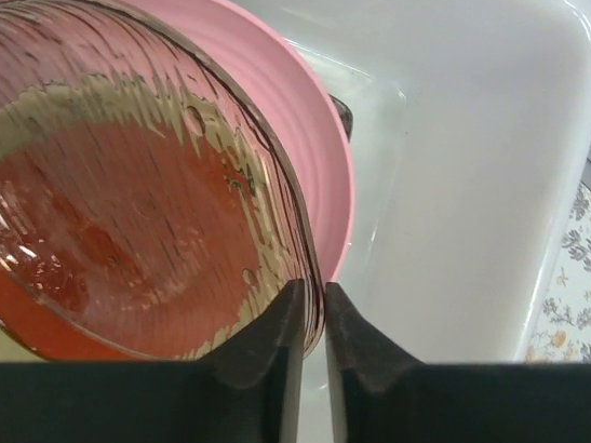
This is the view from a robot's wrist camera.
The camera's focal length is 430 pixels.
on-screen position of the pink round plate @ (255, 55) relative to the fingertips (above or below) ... above
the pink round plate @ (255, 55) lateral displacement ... 1.1 inches left
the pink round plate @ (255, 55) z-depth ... 7.8 inches
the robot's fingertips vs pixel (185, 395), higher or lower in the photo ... higher
